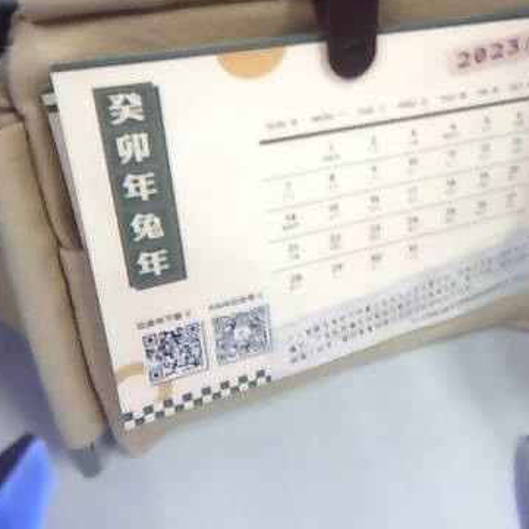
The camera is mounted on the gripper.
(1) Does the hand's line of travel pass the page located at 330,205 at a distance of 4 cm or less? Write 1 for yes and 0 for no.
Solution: 1
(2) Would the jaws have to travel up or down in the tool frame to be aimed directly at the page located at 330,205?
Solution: down
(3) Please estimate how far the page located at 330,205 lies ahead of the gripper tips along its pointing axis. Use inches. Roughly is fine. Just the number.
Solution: 4
